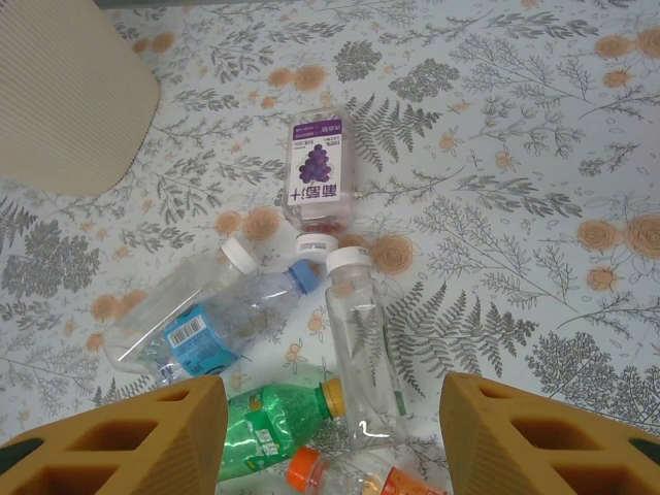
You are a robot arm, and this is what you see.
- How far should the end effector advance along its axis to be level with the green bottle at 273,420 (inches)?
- 6.1 in forward.
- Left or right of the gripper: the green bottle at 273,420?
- left
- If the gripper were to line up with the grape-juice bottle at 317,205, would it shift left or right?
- Going by the photo, left.
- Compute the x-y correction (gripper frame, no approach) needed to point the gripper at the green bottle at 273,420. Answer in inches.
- The alignment correction needed for the green bottle at 273,420 in the end effector's frame is 1.8 in left and 7.4 in down.
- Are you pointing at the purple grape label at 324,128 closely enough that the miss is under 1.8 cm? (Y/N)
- Y
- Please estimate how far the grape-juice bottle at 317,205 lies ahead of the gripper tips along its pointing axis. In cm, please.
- Around 29.2 cm to go.
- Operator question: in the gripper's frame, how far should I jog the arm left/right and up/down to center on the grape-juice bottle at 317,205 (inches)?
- Move the gripper 0.5 in left and 2.5 in down.
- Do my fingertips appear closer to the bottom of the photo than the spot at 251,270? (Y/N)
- Y.
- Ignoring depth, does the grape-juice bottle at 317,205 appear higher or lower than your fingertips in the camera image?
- In the camera image, the grape-juice bottle at 317,205 appears higher than the fingertips.
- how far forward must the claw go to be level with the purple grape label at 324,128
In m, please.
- Around 0.351 m to go.
